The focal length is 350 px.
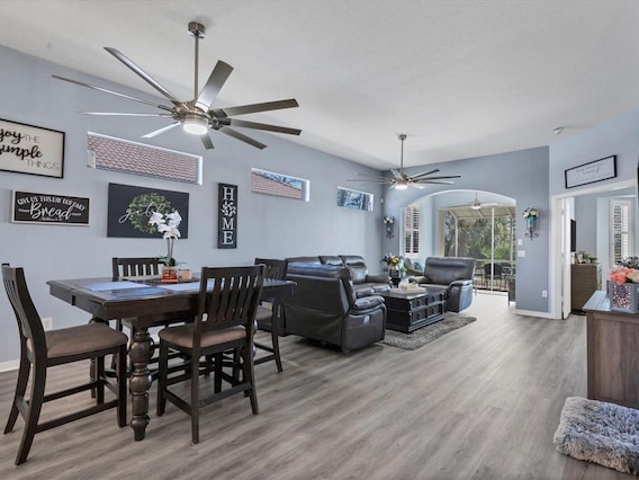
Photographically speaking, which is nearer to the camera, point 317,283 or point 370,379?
point 370,379

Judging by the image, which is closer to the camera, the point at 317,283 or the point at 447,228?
the point at 317,283

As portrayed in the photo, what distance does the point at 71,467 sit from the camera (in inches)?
78.6

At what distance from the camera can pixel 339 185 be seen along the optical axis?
7466 mm

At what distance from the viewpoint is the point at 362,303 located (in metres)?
4.01

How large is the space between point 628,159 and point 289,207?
16.5 ft

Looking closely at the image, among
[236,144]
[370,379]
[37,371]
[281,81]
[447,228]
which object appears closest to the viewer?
[37,371]

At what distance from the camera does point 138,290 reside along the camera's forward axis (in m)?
2.49

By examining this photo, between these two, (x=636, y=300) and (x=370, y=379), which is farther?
(x=370, y=379)

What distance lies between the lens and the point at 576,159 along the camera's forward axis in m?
5.48

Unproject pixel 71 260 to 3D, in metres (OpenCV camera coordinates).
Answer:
(-2.67, 0.22, 3.86)

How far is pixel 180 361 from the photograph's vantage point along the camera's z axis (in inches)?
147

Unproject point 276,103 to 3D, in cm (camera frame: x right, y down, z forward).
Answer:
(-33, -106, 273)

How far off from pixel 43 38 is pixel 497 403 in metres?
5.06

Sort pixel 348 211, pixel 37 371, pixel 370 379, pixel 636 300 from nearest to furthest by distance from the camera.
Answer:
pixel 37 371
pixel 636 300
pixel 370 379
pixel 348 211

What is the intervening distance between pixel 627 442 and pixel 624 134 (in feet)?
14.3

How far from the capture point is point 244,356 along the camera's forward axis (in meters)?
2.63

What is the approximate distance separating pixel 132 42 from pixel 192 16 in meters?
0.81

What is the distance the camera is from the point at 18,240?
355cm

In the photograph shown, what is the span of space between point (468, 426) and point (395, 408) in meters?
0.53

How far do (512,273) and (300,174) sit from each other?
260 inches

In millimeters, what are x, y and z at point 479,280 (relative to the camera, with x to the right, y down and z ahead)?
(4864, 1209, 10390)

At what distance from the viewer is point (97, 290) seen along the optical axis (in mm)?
2416
